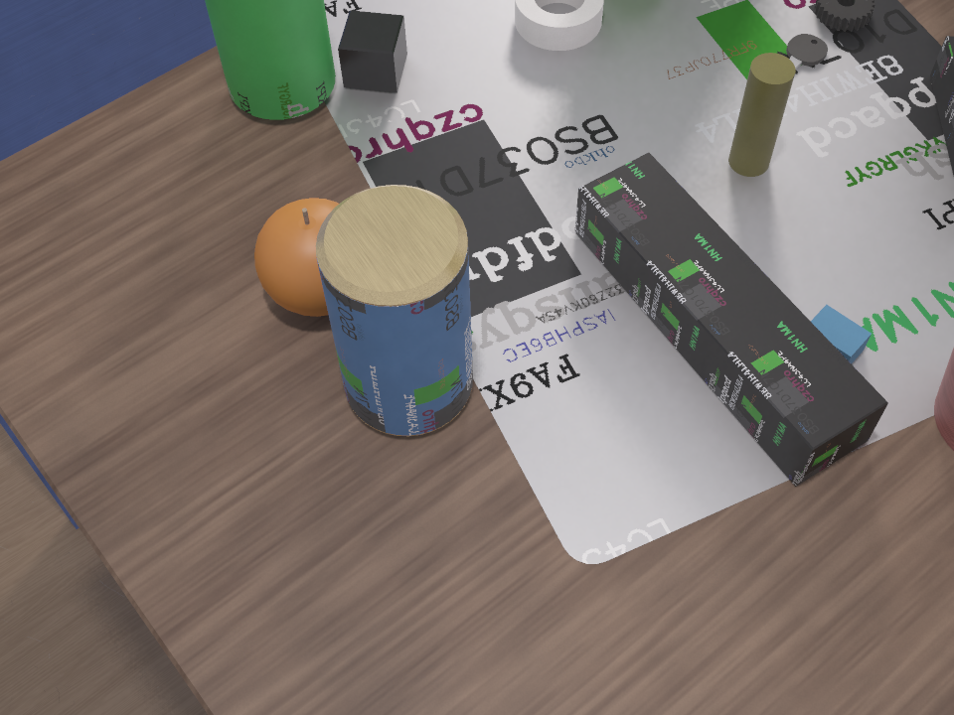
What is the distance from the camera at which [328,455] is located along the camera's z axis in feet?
1.96

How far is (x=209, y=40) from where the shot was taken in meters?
1.15

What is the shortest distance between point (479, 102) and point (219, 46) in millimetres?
156

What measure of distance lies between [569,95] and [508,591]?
320mm

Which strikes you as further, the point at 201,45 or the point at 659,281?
the point at 201,45

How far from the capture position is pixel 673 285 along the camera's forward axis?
0.60m

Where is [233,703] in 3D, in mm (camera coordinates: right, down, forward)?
(-108, 154, 532)

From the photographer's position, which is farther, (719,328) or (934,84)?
(934,84)

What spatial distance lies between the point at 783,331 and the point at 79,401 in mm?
358

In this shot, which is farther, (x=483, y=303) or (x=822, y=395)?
(x=483, y=303)

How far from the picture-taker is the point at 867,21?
2.473ft

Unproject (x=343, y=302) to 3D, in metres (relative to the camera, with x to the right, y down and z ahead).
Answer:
(-0.057, -0.024, 0.512)

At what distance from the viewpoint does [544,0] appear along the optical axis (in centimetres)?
76.7

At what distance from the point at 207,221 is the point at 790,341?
328 mm

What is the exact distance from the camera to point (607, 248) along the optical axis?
0.64 metres

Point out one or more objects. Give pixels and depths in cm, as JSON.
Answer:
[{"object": "key", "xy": [806, 50], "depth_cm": 74.0}, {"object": "cylinder", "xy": [761, 113], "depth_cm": 64.8}]

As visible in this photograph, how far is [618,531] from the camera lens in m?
0.57

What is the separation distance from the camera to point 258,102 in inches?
27.64
